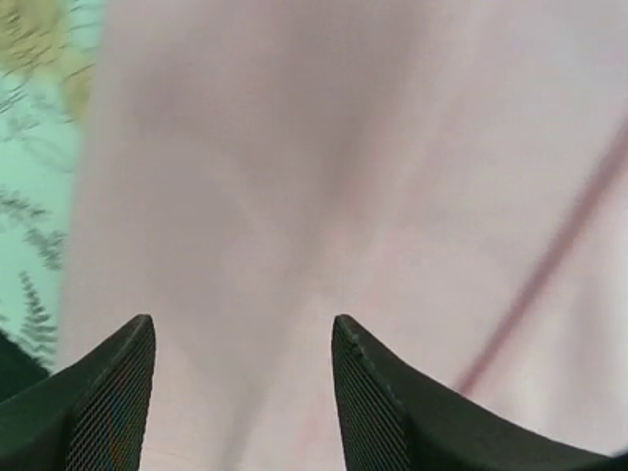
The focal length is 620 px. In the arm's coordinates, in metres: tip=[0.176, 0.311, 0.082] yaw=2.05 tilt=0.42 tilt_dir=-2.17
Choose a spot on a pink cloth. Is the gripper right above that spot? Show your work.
Pink cloth: at (429, 101)
Going straight down, the gripper lands at: (284, 211)
Offset right in the picture ≈ 0.041 m
Offset up in the picture ≈ 0.041 m
Picture right, in the arm's axes = (cos(yaw), sin(yaw)) = (cos(2.05), sin(2.05)) = (-0.461, 0.887)
Picture up, in the arm's axes = (-sin(yaw), cos(yaw)) = (-0.887, -0.461)
Move = offset right × picture right + offset up × picture up = 0.041 × (-0.461, 0.887) + 0.041 × (-0.887, -0.461) = (-0.055, 0.017) m
Target = tip + move = (0.176, 0.311) + (-0.055, 0.017) = (0.121, 0.328) m
Length of the move = √((-0.055)² + 0.017²) = 0.058 m
Lined up (within 0.02 m)? 0.058 ≥ 0.02, so no
